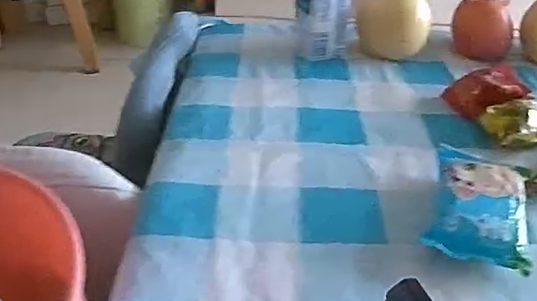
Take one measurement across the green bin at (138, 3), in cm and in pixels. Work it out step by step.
Actual span ≈ 19.7 cm
Opposite edges: (111, 8), (173, 6)
Apparent span = √((173 − 111)² + (8 − 6)²) = 62 px
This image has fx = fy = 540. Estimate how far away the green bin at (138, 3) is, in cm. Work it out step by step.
Distance = focal length × actual span ÷ apparent span = 540 × 19.7 ÷ 62 = 171.6 cm
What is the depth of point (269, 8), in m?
1.537
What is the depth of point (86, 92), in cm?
148.5
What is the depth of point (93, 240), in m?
0.391
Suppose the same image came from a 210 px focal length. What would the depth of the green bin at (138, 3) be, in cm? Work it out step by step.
Distance = focal length × actual span ÷ apparent span = 210 × 19.7 ÷ 62 = 66.7 cm
